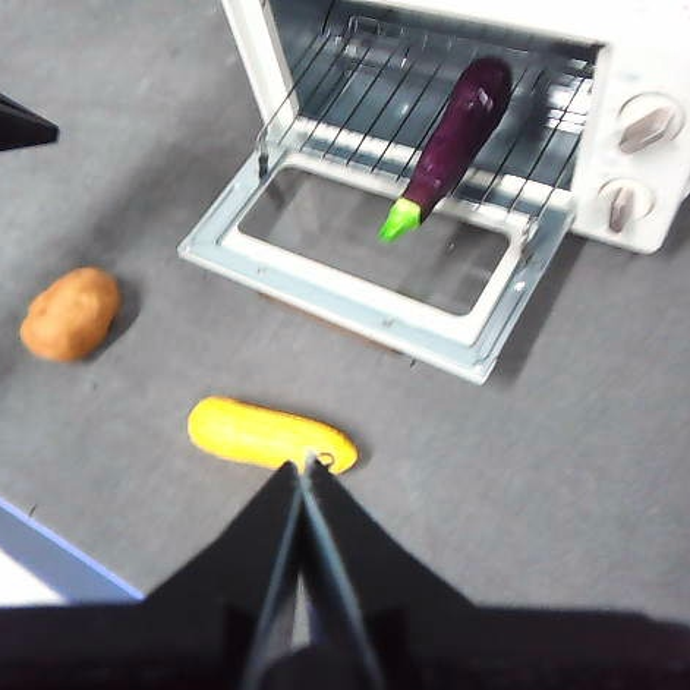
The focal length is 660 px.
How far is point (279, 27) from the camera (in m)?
0.571
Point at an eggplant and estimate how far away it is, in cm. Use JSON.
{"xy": [476, 106], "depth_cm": 48.3}
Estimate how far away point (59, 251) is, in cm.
66.8
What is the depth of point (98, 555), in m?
0.514
